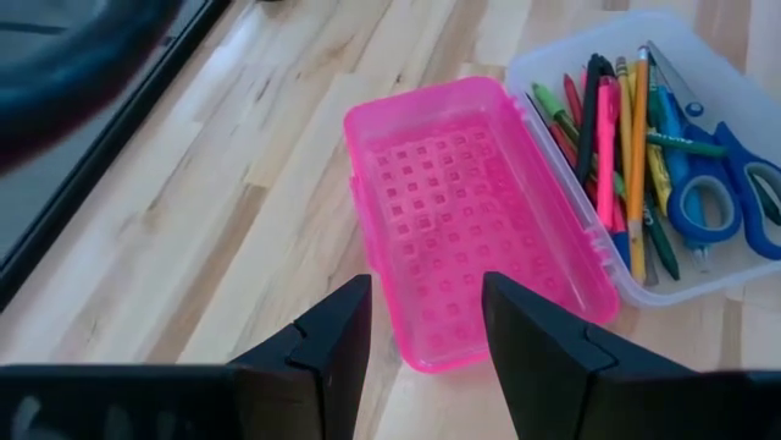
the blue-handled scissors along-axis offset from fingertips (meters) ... 0.161
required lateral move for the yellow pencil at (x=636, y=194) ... right
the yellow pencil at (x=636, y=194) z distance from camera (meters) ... 0.264
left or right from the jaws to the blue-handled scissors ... right
